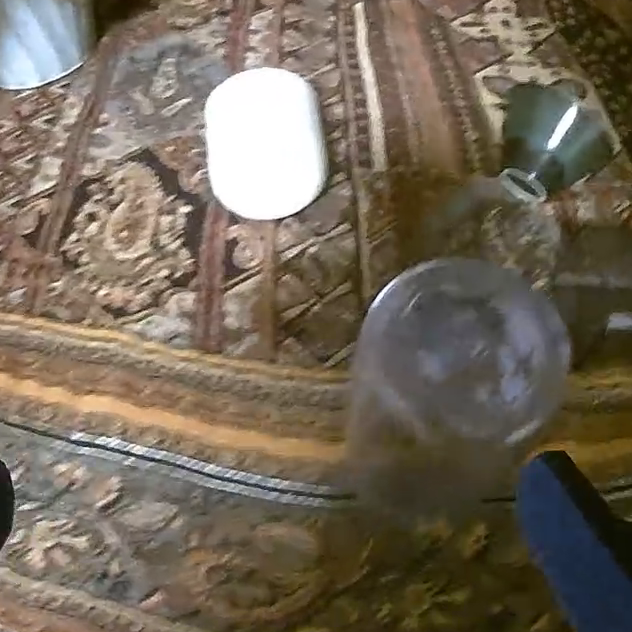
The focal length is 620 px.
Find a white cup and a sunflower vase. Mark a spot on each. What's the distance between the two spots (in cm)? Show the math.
White cup: pixel (265, 144), depth ~ 32.6 cm
Sunflower vase: pixel (23, 14), depth ~ 39.1 cm
Difference in the image plane ~ 21.2 cm
Depth difference = 39.1 - 32.6 = 6.5 cm
Straight-line distance = sqrt(difference in the image plane**2 + depth difference**2) = sqrt(21.2**2 + 6.5**2) = 22.2 cm
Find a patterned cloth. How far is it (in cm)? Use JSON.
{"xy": [173, 404], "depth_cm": 29.7}
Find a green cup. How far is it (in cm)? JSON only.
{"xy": [558, 139], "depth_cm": 32.8}
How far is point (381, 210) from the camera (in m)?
0.360
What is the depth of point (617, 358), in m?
0.294
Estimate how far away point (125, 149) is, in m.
0.403
